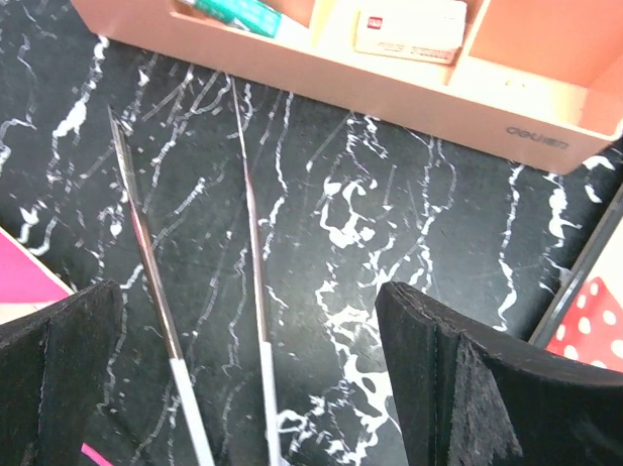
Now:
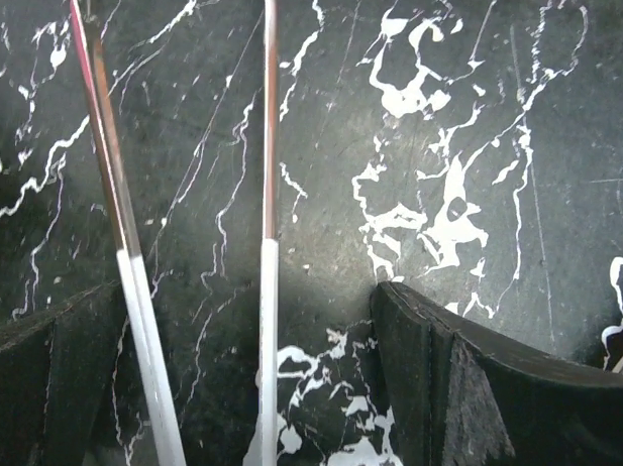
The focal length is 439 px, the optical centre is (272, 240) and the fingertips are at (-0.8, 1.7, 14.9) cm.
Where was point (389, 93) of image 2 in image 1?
[334, 232]
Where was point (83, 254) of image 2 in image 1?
[143, 360]
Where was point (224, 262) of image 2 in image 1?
[237, 357]
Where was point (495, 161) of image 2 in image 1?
[408, 270]
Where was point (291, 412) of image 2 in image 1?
[292, 456]
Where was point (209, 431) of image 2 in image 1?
out of view
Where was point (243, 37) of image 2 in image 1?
[236, 205]
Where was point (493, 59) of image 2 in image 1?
[399, 203]
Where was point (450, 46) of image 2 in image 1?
[371, 198]
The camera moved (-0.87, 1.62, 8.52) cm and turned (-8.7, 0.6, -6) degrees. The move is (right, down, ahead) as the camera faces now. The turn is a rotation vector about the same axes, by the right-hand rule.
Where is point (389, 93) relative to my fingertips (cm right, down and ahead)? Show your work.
In image 1: (334, 232)
Lens distortion: small
Corrected for the turn = (334, 232) rotated by (8.7, -0.6, 6) degrees = (334, 171)
Shift in y = 171 - 93 = 78 px
Pixels from centre = 171 - 240 = -69 px
Depth = (focal length * move down - pixels from centre * move ahead) / shift = (439 * 1.62 - (-69) * 8.52) / 78 = (711.18 - (-587.88)) / 78 = 1299.06 / 78 = 16.7 cm
Right of the camera = (x - centre x) * depth / focal length = (389 - 272) * 16.7 / 439 = 4.5 cm
Down from the camera = (y - centre y) * depth / focal length = (93 - 240) * 16.7 / 439 = -5.6 cm
Offset = (right, down, depth) - fingertips = (4.5, -5.6, 16.7) - (-0.8, 1.7, 14.9) = (5.3, -7.3, 1.8) cm
Is that point where the fingertips would close? no
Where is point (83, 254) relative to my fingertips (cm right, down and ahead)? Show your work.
In image 1: (143, 360)
Lens distortion: small
Corrected for the turn = (143, 360) rotated by (8.7, -0.6, 6) degrees = (133, 277)
Shift in x = 133 - 83 = 50 px
Pixels from centre = 133 - 272 = -139 px
Depth = (focal length * move right - pixels from centre * move ahead) / shift = (439 * (-0.87) - (-139) * 8.52) / 50 = (-381.93 - (-1184.28)) / 50 = 802.35 / 50 = 16.0 cm
Right of the camera = (x - centre x) * depth / focal length = (83 - 272) * 16.0 / 439 = -6.9 cm
Down from the camera = (y - centre y) * depth / focal length = (254 - 240) * 16.0 / 439 = 0.5 cm
Offset = (right, down, depth) - fingertips = (-6.9, 0.5, 16.0) - (-0.8, 1.7, 14.9) = (-6.1, -1.2, 1.1) cm
Is that point where the fingertips would close? no
